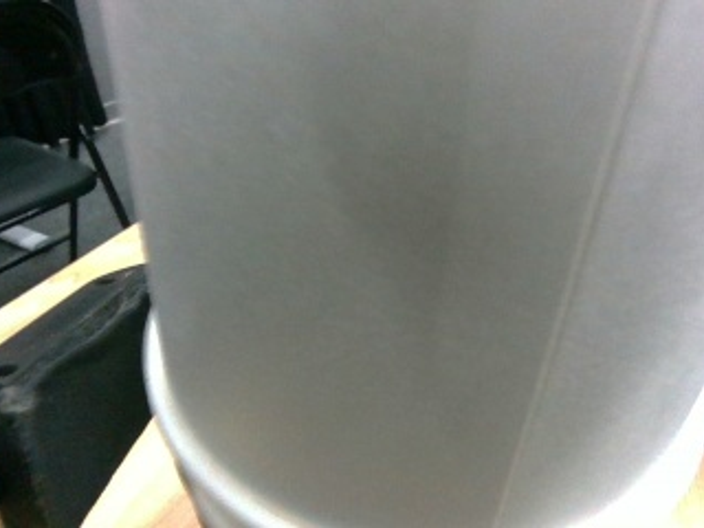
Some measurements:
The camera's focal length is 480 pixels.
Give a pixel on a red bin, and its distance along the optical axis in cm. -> No red bin in view, so I can't say.
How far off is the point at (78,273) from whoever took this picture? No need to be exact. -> 48 centimeters
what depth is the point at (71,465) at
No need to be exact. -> 7 centimeters
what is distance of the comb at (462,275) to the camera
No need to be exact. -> I don't see a comb.
